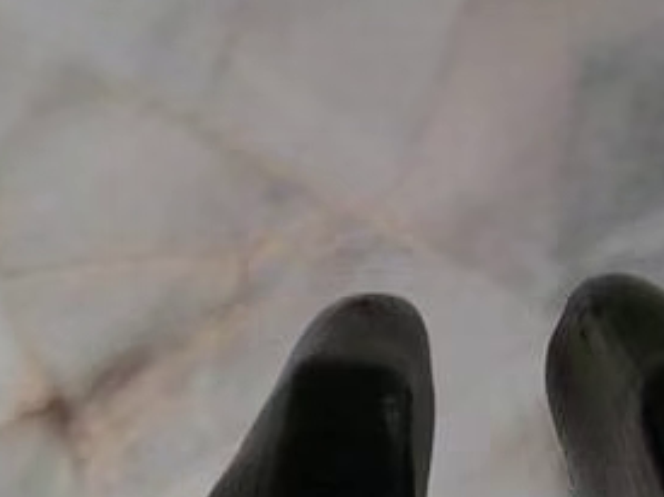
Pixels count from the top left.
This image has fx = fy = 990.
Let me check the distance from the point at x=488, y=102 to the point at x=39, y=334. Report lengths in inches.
13.6
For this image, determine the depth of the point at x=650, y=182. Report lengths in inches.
25.4
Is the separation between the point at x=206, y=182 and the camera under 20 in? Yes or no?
no
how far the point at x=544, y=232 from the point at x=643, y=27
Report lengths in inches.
6.2
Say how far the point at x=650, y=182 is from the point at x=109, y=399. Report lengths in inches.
15.5
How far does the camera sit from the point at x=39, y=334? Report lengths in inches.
27.2
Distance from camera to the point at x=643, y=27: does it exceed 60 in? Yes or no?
no
